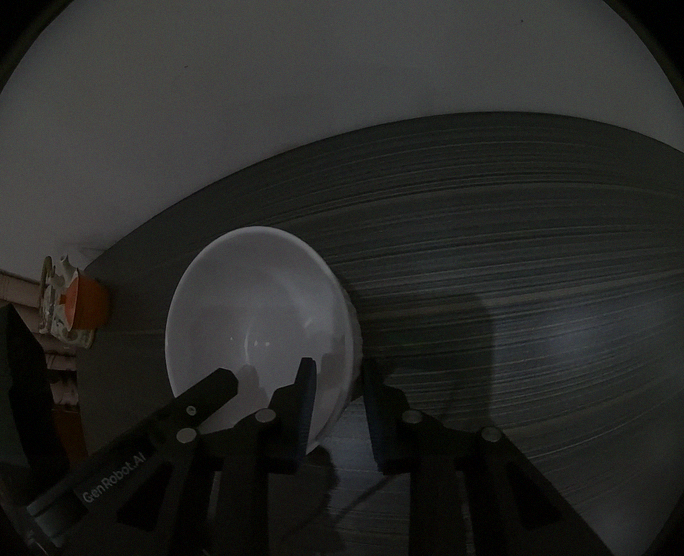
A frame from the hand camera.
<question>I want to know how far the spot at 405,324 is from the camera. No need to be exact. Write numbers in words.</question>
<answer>One hundred forty-nine millimetres.</answer>
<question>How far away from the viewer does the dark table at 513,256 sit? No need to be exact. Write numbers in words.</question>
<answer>One hundred thirty-four millimetres.</answer>
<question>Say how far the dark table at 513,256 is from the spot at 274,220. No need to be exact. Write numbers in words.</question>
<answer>One hundred seventy-two millimetres.</answer>
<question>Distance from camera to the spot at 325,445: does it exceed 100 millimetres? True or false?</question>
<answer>True.</answer>
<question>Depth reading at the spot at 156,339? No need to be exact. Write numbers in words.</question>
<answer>Two hundred twenty-four millimetres.</answer>
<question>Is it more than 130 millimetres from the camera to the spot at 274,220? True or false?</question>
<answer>True.</answer>
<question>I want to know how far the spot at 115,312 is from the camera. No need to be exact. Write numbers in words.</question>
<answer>Two hundred seventy-four millimetres.</answer>
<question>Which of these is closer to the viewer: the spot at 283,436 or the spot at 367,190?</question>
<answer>The spot at 283,436.</answer>
